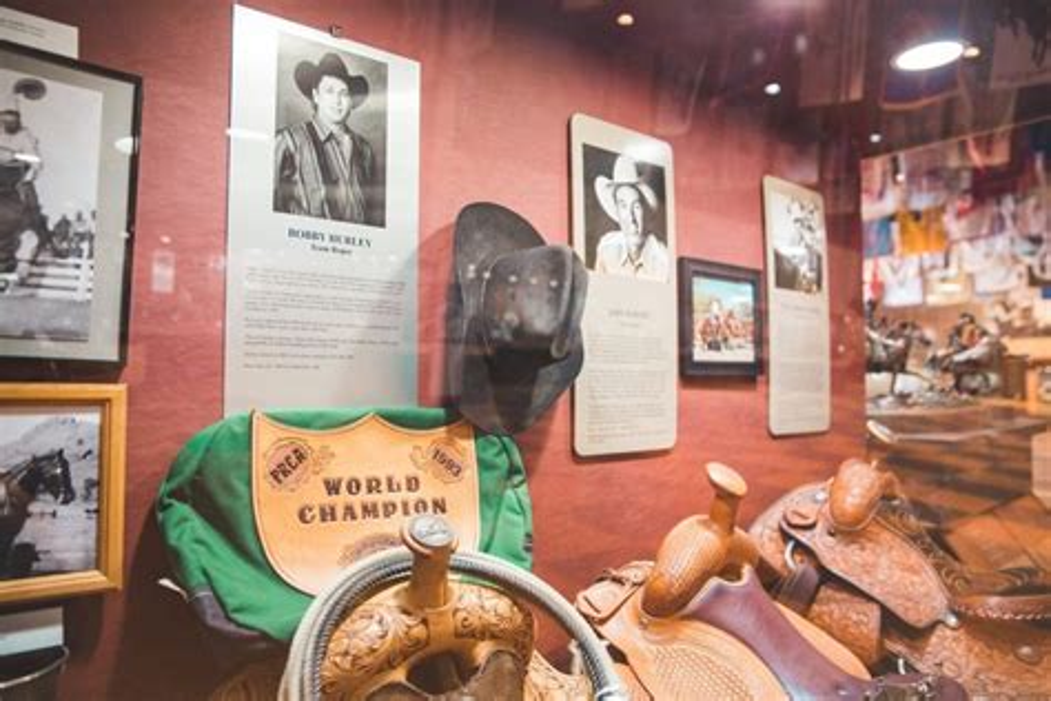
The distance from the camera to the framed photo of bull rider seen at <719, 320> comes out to 191cm.
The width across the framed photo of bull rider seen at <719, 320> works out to 17cm.
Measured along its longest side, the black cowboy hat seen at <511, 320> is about 33cm.
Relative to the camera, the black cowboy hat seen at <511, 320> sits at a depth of 136cm.
